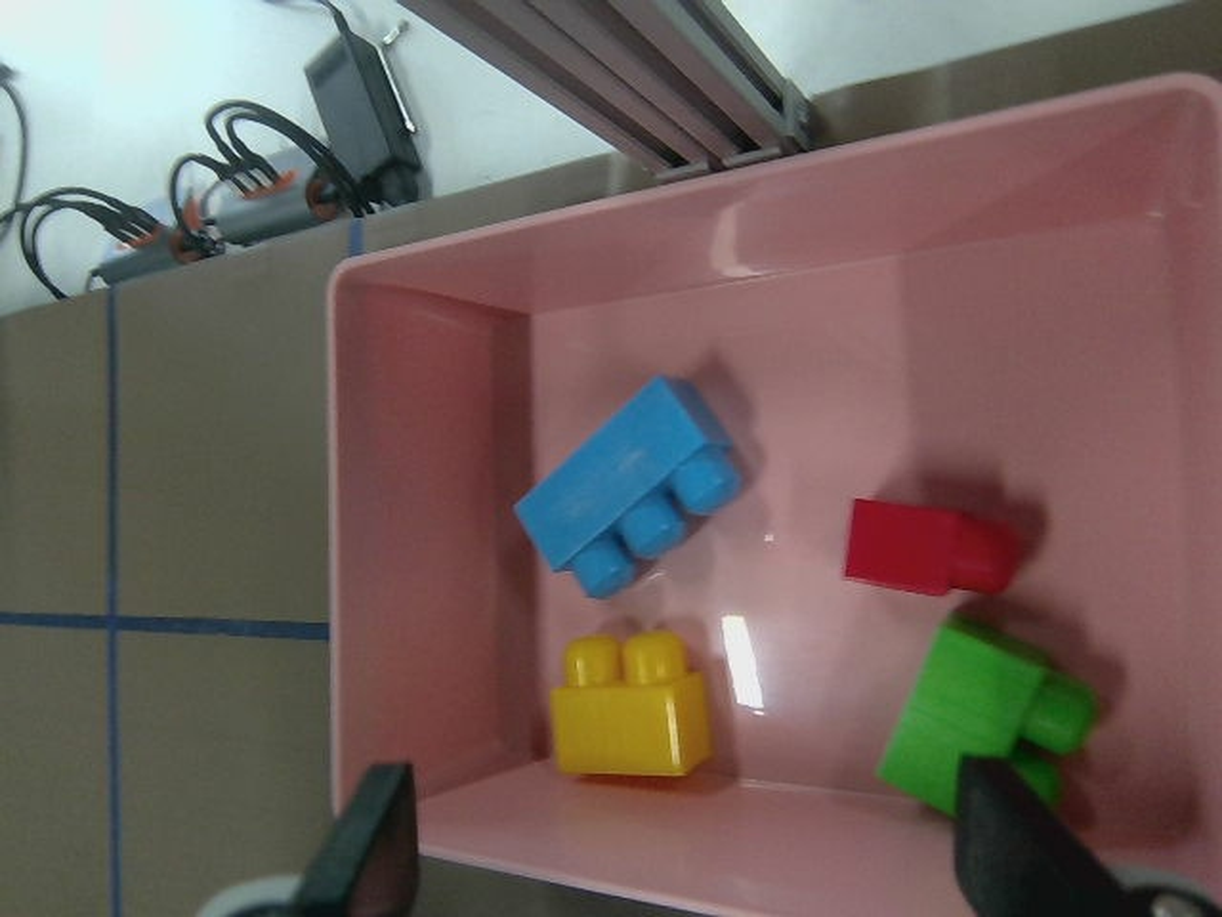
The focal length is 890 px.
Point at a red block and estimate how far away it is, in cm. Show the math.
Position in the image: (913, 549)
Edges: (850, 541), (1019, 561)
Size in the image = sqrt((1019 - 850)^2 + (561 - 541)^2) = 170 px
Real size: about 6.3 cm
Depth = focal length * real size / size in the image = 890 * 6.3 / 170 = 33.0 cm
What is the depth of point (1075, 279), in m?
0.330
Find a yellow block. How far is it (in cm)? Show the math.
Position in the image: (638, 725)
Edges: (552, 703), (705, 703)
Size in the image = 705 - 552 = 153 px
Real size: about 7.1 cm
Depth = focal length * real size / size in the image = 890 * 7.1 / 153 = 41.3 cm
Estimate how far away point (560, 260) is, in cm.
36.9
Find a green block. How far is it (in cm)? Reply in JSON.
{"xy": [990, 698], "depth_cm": 31.3}
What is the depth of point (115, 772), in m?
0.623
